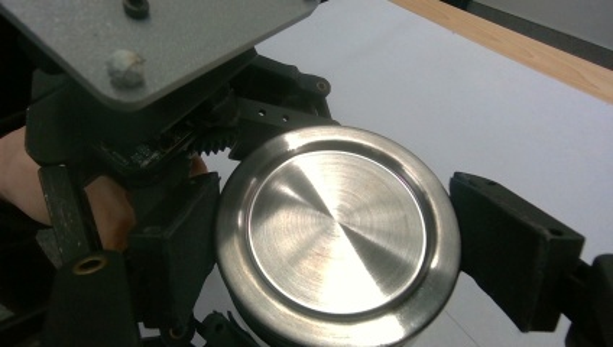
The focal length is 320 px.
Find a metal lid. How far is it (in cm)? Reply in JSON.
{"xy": [339, 237], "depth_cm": 8.3}
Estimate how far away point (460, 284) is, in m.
0.23
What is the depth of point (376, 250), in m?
0.08
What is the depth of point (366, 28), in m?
0.46
